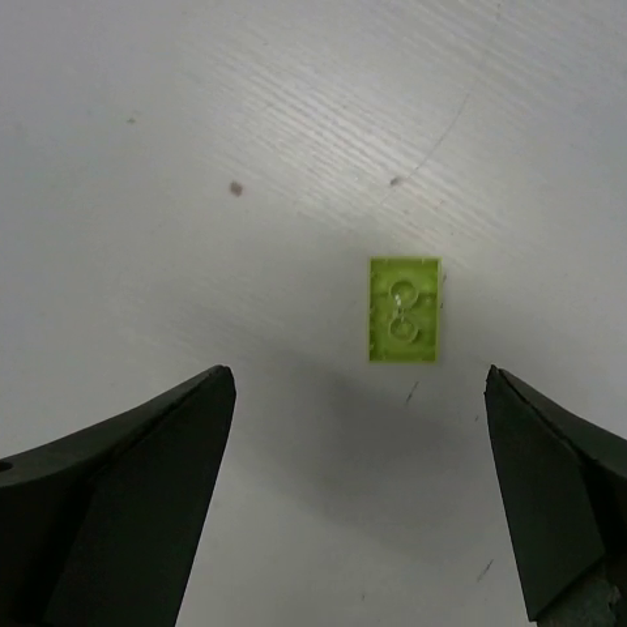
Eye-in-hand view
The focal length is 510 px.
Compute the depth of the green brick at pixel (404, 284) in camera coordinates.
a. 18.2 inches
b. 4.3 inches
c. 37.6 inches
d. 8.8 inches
d.
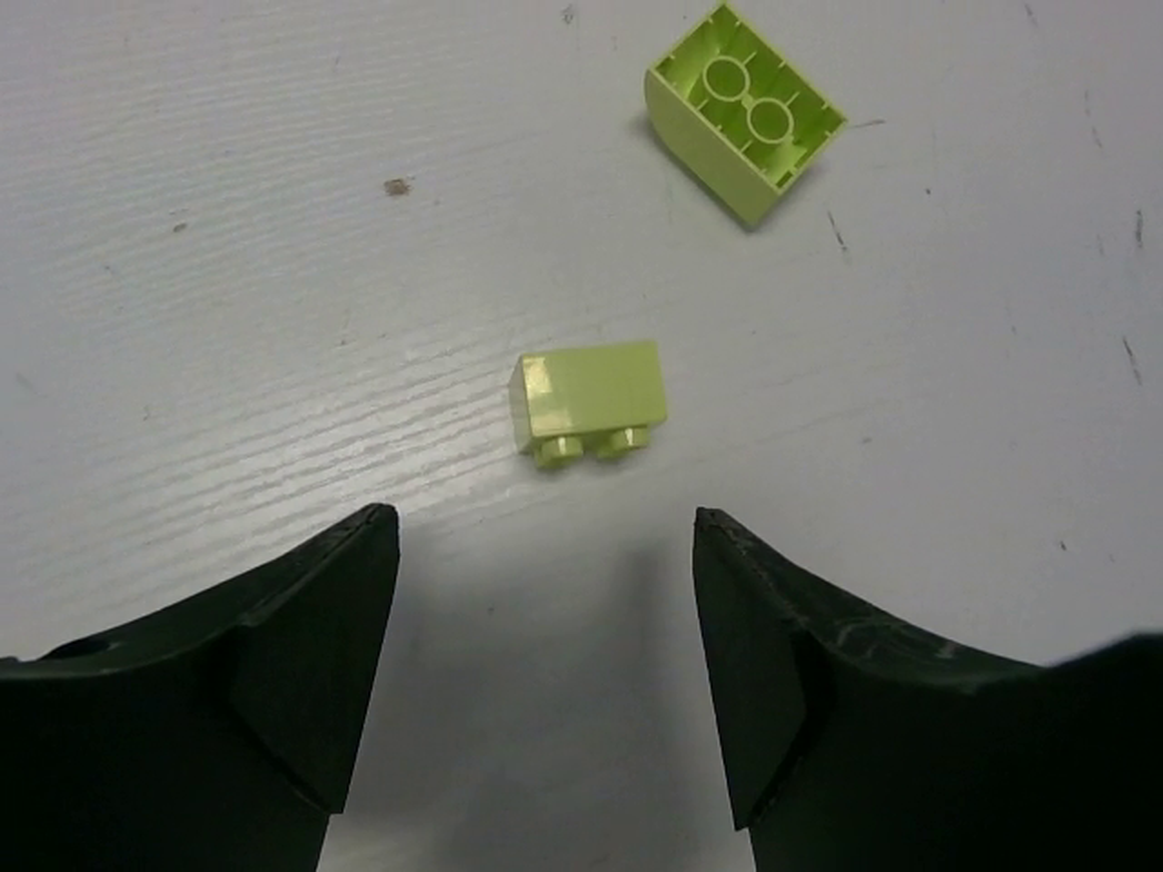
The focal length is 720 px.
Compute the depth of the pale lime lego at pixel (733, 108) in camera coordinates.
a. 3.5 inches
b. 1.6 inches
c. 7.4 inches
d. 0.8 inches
c.
